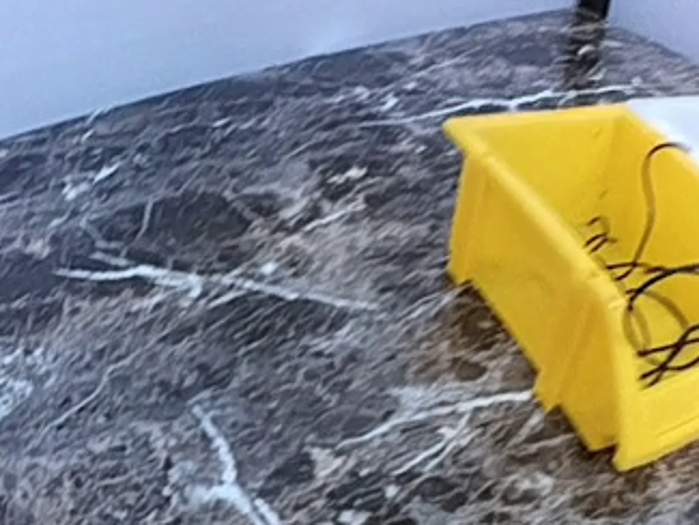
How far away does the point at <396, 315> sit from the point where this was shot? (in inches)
~14.3 inches

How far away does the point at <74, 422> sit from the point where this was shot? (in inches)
~11.6 inches

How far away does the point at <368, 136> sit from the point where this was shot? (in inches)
~19.7 inches

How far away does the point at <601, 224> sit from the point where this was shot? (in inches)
~16.5 inches

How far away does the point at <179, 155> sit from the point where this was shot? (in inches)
~18.4 inches

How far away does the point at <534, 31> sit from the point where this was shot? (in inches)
~27.7 inches

